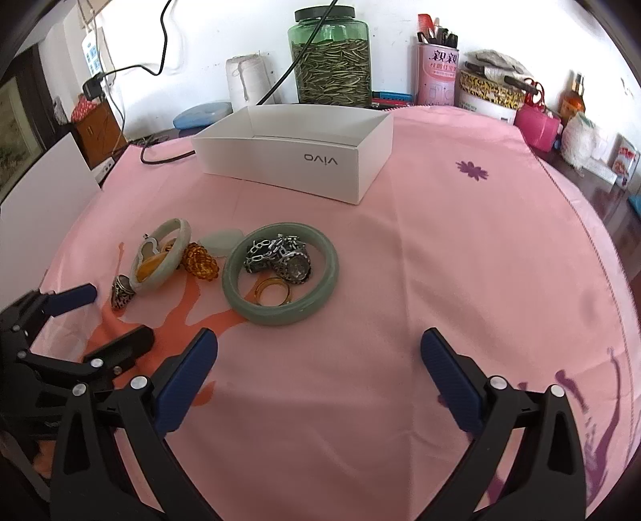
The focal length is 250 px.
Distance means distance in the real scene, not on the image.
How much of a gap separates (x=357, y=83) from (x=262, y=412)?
0.368 meters

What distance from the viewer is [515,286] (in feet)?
0.399

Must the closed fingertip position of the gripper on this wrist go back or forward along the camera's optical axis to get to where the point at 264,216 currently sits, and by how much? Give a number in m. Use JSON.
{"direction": "forward", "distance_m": 0.055}

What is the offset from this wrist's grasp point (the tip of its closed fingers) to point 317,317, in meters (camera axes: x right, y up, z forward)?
(-0.002, 0.007, 0.000)

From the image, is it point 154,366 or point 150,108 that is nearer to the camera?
point 154,366

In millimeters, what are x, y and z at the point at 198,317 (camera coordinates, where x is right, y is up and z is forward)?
(-74, -34, 137)

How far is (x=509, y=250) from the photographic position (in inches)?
5.47

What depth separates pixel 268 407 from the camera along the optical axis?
0.102 meters

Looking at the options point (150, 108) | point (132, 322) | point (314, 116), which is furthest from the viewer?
point (150, 108)

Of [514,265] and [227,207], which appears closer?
[514,265]

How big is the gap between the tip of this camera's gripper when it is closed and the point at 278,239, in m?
0.063

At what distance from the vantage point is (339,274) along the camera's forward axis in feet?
0.475

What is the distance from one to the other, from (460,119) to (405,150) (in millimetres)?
132

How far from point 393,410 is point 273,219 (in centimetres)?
14.8

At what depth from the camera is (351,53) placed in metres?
0.232

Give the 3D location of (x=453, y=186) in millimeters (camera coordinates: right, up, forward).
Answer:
(118, 67, 186)

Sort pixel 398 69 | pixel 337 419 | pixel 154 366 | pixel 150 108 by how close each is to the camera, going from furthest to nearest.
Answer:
pixel 150 108 → pixel 398 69 → pixel 154 366 → pixel 337 419

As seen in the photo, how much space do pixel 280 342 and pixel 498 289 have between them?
0.440 feet

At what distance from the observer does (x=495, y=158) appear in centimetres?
21.2

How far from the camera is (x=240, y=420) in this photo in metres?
0.098

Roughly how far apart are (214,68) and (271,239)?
42.6cm

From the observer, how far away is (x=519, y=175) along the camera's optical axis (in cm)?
19.2

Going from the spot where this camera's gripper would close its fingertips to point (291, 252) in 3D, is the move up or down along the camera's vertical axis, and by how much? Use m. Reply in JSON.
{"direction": "up", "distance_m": 0.042}

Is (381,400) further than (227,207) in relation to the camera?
No

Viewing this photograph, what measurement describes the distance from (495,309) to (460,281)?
0.094 feet

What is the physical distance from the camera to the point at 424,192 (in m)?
0.183

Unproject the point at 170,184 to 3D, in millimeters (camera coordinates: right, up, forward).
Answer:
(-177, 92, 245)
